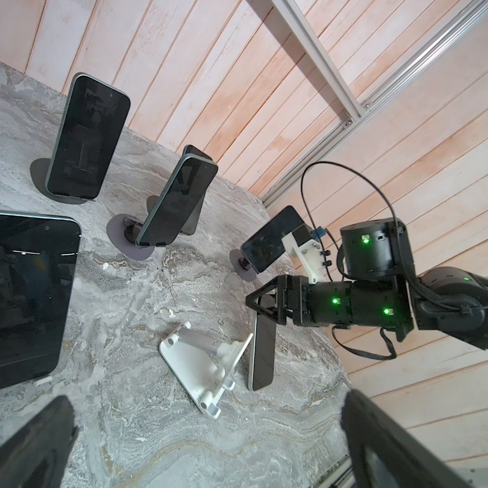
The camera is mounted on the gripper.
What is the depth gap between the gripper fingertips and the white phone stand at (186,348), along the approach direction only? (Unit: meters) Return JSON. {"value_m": 0.232}
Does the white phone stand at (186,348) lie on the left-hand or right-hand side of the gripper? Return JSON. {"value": "left"}
